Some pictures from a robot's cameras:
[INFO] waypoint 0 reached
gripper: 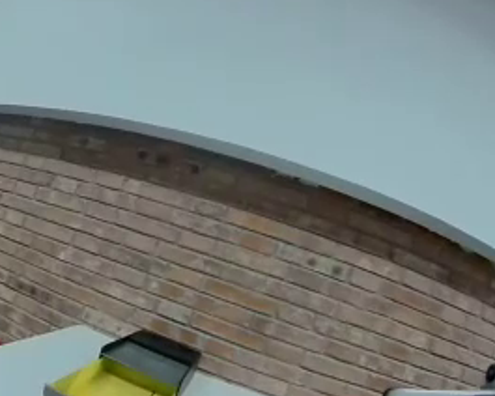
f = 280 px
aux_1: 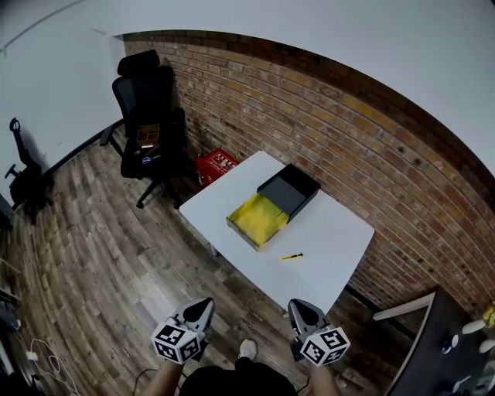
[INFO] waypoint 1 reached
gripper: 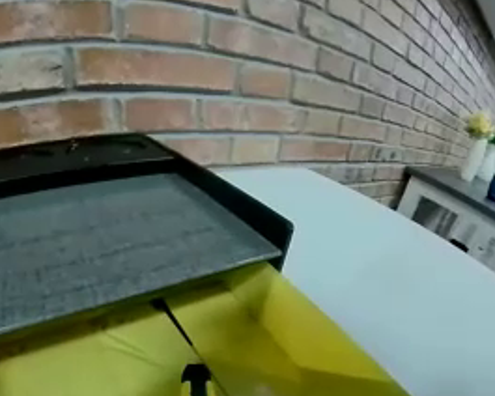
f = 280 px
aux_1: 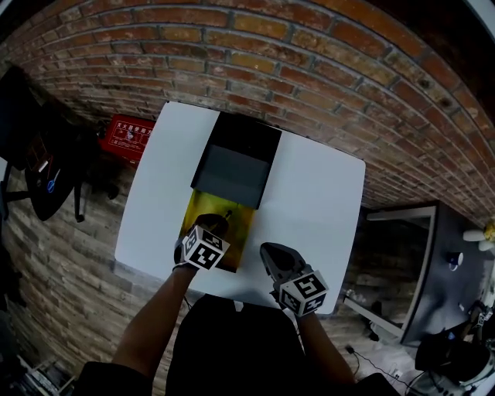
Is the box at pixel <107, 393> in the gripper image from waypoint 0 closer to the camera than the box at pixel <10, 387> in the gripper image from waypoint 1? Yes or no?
no

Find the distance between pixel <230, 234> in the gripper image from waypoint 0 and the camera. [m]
about 0.877 meters

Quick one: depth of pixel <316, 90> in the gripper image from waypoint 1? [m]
about 0.572 meters

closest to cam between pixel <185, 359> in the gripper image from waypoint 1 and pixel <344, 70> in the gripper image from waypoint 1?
pixel <185, 359> in the gripper image from waypoint 1

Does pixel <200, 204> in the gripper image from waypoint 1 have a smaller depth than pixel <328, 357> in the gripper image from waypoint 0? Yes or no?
yes

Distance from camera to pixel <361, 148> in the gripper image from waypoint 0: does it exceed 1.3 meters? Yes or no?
no

